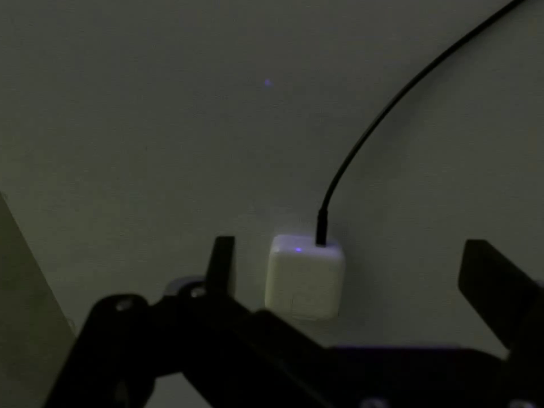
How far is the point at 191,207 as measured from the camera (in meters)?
0.268

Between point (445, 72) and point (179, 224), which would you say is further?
point (179, 224)

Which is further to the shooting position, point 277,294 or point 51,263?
point 51,263

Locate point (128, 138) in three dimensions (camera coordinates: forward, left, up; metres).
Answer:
(0.260, 0.089, 0.041)

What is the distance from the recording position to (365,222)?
26.0 cm

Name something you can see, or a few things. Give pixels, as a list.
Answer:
- cord [393,103]

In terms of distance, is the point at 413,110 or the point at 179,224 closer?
the point at 413,110

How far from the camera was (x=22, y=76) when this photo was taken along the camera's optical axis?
0.256 m

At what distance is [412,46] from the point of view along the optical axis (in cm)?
23.3

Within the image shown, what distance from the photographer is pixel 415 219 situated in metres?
0.257

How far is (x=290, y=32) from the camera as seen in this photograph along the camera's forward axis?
0.776 ft

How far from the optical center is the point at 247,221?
0.266 meters

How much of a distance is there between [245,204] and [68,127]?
120 millimetres

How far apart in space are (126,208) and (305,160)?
0.120 metres

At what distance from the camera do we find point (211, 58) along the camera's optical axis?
0.244 m

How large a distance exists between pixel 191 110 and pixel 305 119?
0.069m

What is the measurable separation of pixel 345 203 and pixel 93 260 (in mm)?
173

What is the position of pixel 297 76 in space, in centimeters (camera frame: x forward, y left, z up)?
(24.2, -1.5, 7.4)
